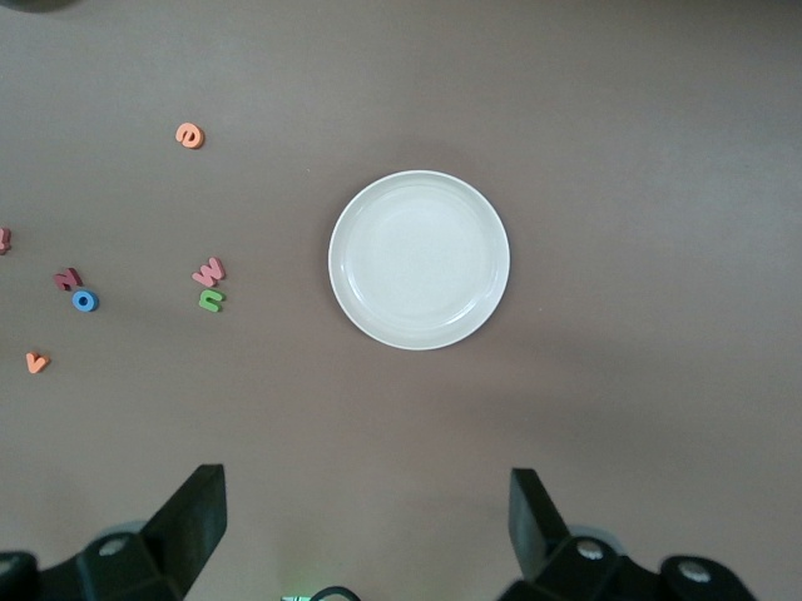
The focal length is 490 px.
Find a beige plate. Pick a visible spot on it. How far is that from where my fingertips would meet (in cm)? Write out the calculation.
Where the fingertips would meet: pixel (372, 478), depth ~ 16.4 cm
Beige plate: pixel (420, 259), depth ~ 55.1 cm
Ahead = object depth - fingertip depth = 55.1 - 16.4 = 38.7 cm
Right of the fingertips ~ 2.9 cm
Down from the fingertips ~ -10.8 cm
Total distance = sqrt(ahead**2 + right**2 + down**2) = sqrt(38.7**2 + 2.9**2 + (-10.8)**2) = 40.3 cm
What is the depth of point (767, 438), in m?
0.59
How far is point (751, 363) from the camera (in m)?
0.57
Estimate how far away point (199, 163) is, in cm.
53.8
